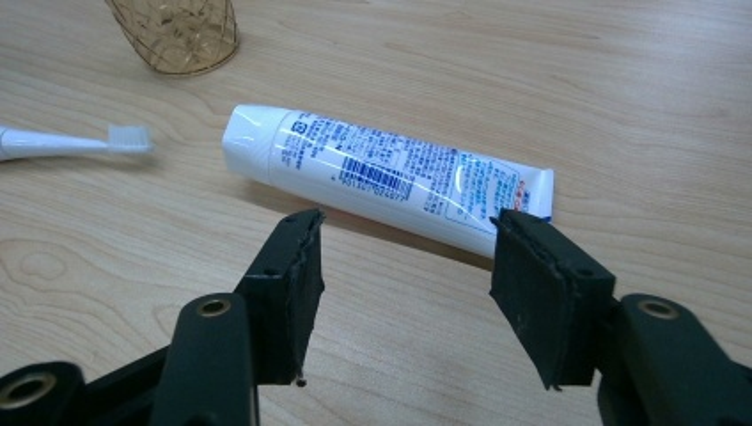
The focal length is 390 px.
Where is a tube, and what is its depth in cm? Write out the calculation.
Location: (382, 167)
Edge pixels: (377, 220), (397, 135)
Apparent span = sqrt((397 - 377)^2 + (220 - 135)^2) = 87 px
Actual span: about 4.0 cm
Distance = focal length * actual span / apparent span = 390 * 4.0 / 87 = 17.9 cm
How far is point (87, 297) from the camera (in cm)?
17.0
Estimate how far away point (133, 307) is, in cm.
16.6
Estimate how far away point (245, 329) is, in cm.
6.3
